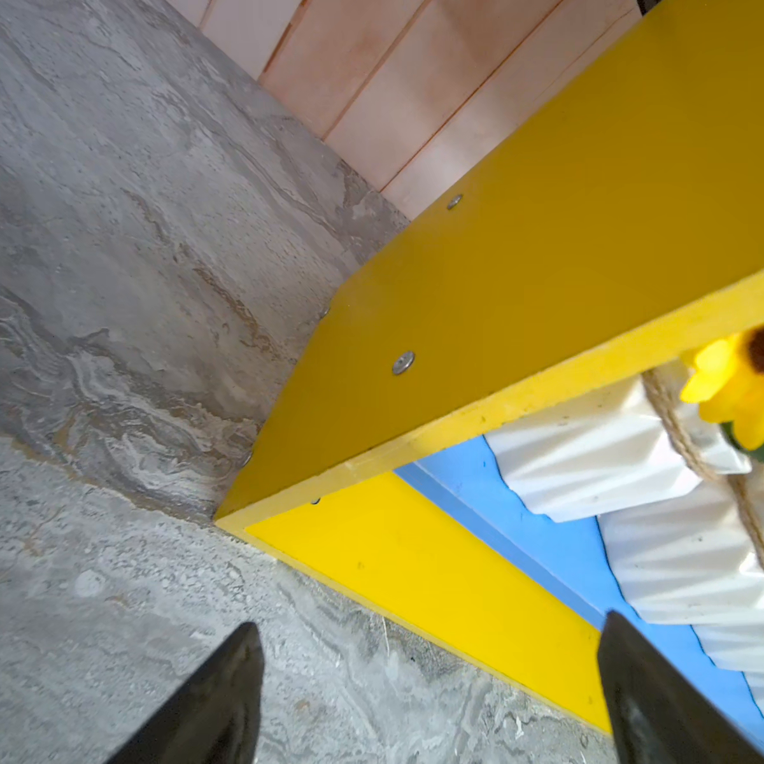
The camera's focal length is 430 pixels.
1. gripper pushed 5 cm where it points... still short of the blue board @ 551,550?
Yes.
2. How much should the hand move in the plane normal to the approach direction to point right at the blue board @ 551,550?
Right by 6.2 cm / down by 8.3 cm.
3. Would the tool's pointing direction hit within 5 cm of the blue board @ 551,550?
No.
